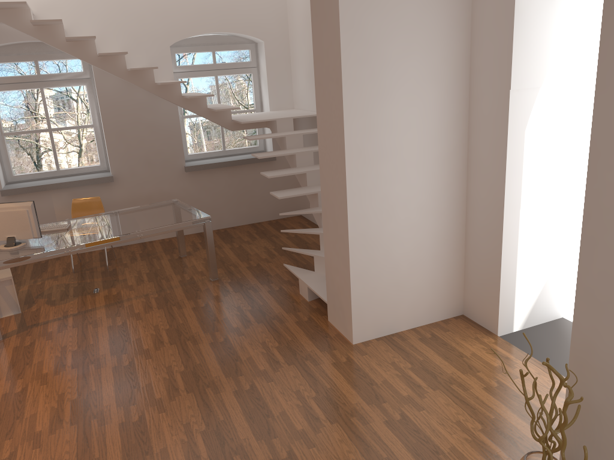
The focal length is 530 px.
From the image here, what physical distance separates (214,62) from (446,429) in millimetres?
5993

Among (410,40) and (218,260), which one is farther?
(218,260)

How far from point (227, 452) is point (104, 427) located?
94cm

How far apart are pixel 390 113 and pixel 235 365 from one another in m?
2.32

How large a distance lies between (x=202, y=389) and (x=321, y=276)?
1874 millimetres

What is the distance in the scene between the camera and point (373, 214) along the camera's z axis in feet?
13.8

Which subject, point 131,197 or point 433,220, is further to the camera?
point 131,197

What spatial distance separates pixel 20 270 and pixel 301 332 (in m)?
4.12

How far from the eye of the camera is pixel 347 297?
14.4 feet

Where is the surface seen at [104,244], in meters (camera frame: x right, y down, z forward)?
(-2.00, 0.15, 5.25)

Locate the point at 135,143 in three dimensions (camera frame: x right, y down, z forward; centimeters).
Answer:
(-229, -116, 713)

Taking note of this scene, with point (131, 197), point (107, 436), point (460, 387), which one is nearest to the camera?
point (107, 436)

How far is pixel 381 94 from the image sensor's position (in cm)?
395

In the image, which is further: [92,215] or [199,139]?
[199,139]

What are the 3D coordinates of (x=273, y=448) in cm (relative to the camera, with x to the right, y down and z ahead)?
(-21, 136, 330)

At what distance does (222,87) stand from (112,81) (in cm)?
287

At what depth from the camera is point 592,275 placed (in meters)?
2.10

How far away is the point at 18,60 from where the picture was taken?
6661 mm

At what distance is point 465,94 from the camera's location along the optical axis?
13.9ft

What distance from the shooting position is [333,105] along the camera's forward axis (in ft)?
13.1

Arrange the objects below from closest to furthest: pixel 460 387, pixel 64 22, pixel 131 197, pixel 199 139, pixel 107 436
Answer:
pixel 107 436 < pixel 460 387 < pixel 64 22 < pixel 131 197 < pixel 199 139

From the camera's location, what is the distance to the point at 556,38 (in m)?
3.87

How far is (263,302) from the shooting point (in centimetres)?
534
